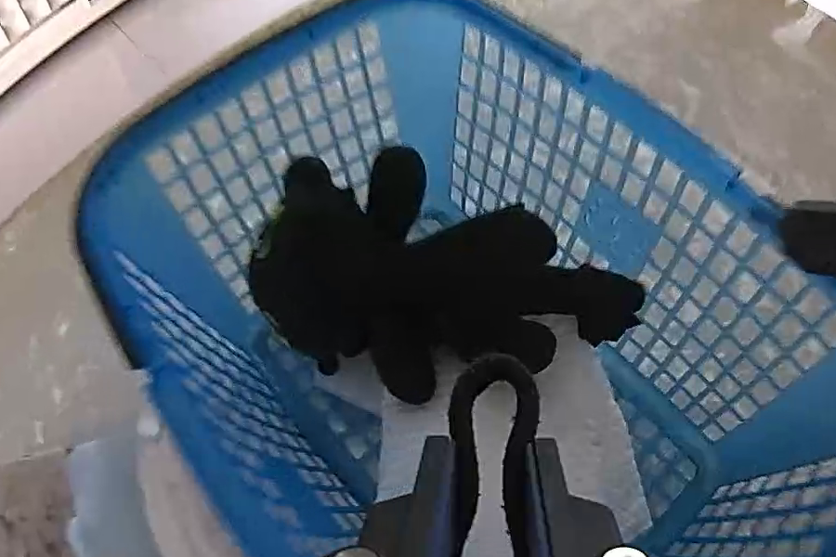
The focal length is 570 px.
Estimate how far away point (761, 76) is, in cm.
39.0
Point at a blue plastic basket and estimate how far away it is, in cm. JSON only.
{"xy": [769, 392], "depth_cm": 19.6}
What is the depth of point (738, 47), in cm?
40.8
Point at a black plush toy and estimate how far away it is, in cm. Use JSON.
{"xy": [336, 274], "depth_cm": 19.4}
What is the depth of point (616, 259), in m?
0.230
